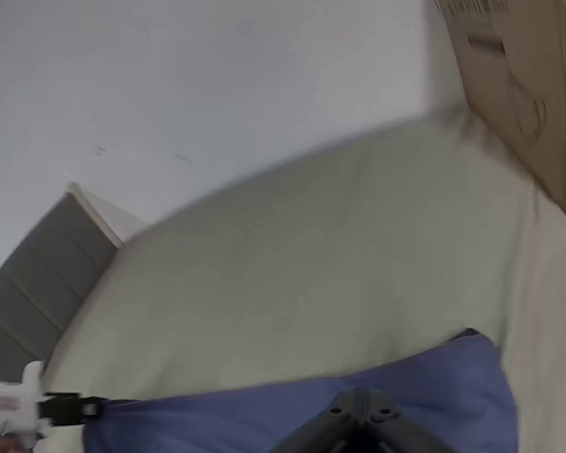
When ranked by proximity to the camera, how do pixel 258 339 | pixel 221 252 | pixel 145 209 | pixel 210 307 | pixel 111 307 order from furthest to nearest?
pixel 145 209 → pixel 111 307 → pixel 221 252 → pixel 210 307 → pixel 258 339

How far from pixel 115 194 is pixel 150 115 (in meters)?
0.403

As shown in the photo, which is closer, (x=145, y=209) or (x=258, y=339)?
(x=258, y=339)

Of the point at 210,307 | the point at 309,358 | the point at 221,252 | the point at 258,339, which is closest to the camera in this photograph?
the point at 309,358

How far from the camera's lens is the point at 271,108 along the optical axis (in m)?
0.916

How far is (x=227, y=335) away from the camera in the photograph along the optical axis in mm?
438

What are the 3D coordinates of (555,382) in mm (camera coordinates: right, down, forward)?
(228, 132, 167)

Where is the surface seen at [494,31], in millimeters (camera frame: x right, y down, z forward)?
(294, -315, 337)

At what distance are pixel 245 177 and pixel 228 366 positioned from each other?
77.1 centimetres

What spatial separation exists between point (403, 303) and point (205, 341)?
0.999 ft

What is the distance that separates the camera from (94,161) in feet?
3.724

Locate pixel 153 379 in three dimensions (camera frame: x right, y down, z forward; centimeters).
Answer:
(-22.7, 23.9, 45.0)

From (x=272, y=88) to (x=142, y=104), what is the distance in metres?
0.459

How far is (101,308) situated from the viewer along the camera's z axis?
83.4 cm

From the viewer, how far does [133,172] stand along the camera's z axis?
3.729ft

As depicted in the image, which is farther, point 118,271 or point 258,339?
point 118,271

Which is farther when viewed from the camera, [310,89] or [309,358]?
[310,89]

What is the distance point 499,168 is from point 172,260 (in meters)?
0.762

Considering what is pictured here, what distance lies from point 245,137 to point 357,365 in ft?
2.757

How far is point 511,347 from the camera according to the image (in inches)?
8.53

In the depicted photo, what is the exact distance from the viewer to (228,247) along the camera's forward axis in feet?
2.176

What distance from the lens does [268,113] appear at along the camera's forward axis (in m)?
0.926

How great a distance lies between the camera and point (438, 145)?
59.2cm
